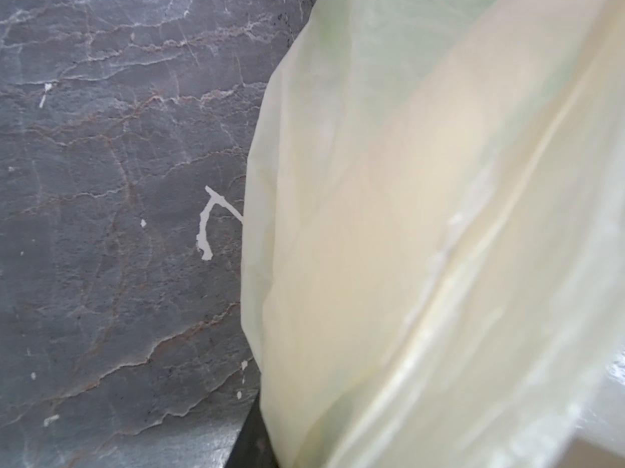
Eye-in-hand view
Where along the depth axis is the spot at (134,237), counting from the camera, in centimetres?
About 12 centimetres.
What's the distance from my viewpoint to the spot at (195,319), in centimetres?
Maybe 12 centimetres.
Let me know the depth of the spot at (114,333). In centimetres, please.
Somewhere near 12 centimetres.
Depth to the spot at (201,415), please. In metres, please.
Looks like 0.12 metres.
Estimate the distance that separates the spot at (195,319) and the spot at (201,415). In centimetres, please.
Best guess: 3 centimetres.
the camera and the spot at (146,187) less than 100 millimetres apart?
No
